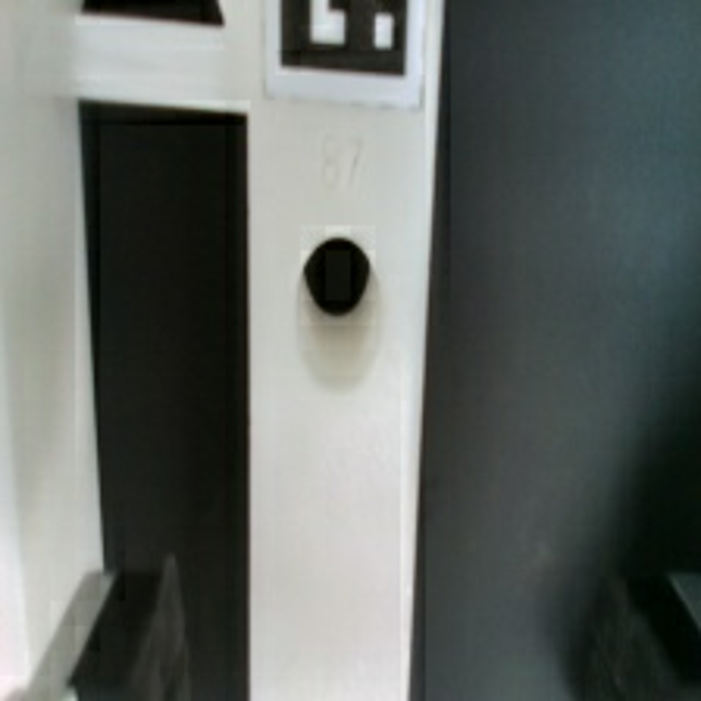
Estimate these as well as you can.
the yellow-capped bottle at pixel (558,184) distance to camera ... Not in frame
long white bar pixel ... (330,377)
